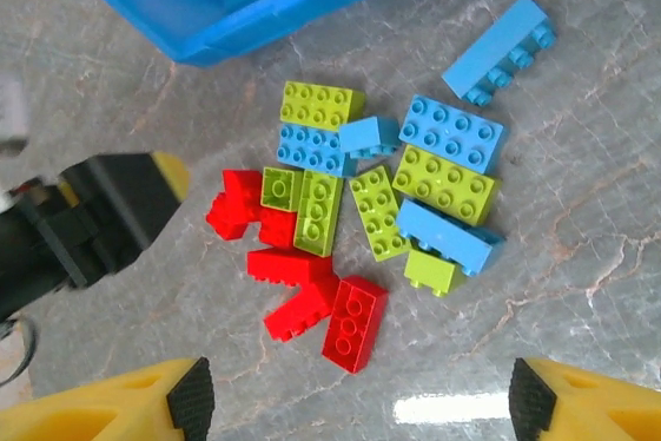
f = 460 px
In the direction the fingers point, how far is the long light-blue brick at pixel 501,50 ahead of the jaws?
20.4 centimeters
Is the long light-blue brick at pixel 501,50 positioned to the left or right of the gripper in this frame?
right
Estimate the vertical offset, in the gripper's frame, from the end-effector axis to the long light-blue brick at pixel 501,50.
3.7 centimeters up
